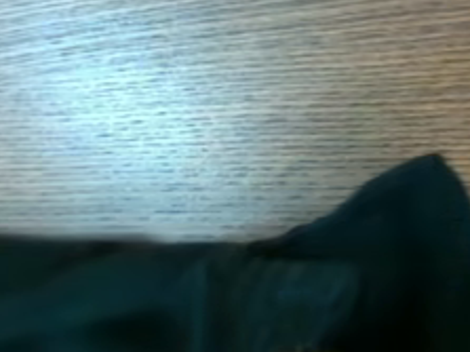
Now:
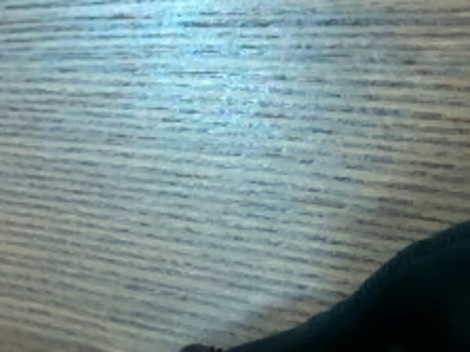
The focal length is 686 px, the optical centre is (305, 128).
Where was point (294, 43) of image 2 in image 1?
[256, 40]
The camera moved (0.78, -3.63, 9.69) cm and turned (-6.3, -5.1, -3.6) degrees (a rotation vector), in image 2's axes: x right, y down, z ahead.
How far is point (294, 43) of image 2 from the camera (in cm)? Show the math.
Same point in image 1: (256, 40)
Lens distortion: small
With the camera's turn undone = (256, 40) rotated by (6.3, 5.1, 3.6) degrees = (325, -39)
Shift in y = -39 - 43 = -82 px
Pixels from centre = -39 - 128 = -167 px
Depth = (focal length × move down - pixels from centre × move ahead) / shift = (686 × (-3.63) - (-167) × 9.69) / (-82) = (-2490.18 - (-1618.23)) / (-82) = -871.95 / (-82) = 10.6 cm
